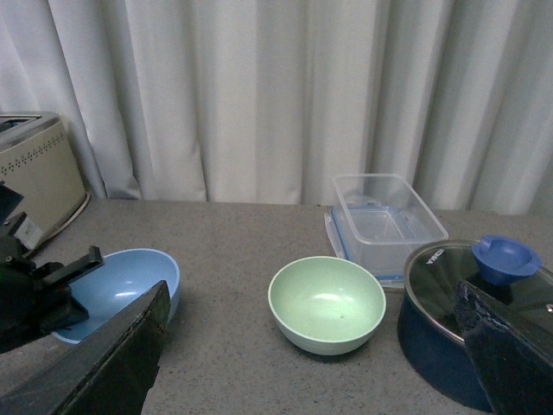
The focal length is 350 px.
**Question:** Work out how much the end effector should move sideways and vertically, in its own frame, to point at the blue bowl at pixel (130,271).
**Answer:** The sideways and vertical offset from the gripper's axis to the blue bowl at pixel (130,271) is 19.2 cm to the left and 20.8 cm down.

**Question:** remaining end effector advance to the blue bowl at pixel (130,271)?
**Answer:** The blue bowl at pixel (130,271): 25.5 cm.

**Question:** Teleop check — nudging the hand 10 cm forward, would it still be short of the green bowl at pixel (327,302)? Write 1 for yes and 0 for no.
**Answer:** 1

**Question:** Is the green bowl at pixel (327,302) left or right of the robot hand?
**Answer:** Looks like right.

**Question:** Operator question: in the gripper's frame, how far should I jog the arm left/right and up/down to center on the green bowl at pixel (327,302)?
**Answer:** The in-plane displacement from the gripper axis to the green bowl at pixel (327,302) amounts to 5.5 cm to the right and 25.2 cm down.

